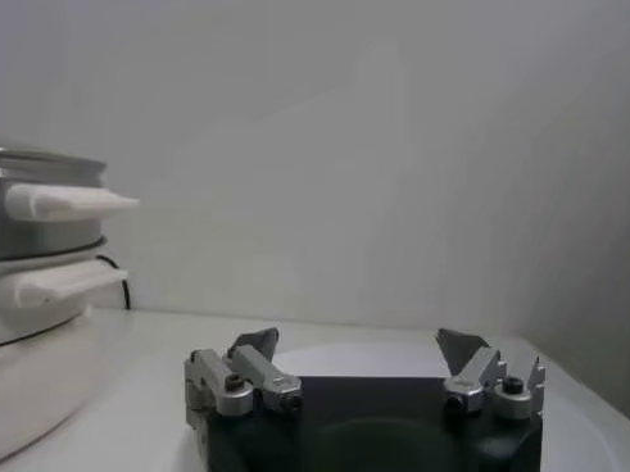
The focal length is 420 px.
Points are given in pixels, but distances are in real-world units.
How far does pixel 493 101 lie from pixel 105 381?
0.623 m

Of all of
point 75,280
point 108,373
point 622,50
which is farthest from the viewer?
point 622,50

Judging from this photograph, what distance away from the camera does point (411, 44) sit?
0.616 meters

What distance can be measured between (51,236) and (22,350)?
3.27 inches

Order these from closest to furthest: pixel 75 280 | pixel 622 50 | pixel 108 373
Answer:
1. pixel 75 280
2. pixel 108 373
3. pixel 622 50

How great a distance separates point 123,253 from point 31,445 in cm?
38.6

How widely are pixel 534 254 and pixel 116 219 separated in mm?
663

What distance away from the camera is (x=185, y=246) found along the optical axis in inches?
26.65

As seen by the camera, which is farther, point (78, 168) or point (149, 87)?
point (149, 87)

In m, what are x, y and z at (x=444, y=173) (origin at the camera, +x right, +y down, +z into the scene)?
(0.200, -0.095, 0.636)

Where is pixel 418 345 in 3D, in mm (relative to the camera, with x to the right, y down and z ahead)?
(146, 153, 579)

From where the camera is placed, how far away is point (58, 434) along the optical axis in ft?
1.145

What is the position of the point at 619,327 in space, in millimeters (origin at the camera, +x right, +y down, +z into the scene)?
(493, 149, 646)

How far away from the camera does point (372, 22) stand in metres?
0.616

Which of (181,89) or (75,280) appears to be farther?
(181,89)

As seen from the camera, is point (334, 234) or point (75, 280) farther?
point (334, 234)

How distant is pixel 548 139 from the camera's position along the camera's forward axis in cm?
61.8

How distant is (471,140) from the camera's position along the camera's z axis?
0.627m

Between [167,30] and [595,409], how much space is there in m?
0.754

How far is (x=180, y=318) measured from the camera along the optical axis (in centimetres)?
66.2

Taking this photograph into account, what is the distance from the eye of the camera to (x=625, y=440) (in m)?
0.367

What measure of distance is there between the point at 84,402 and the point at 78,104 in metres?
0.478

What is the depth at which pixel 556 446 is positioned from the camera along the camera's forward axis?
0.320 meters
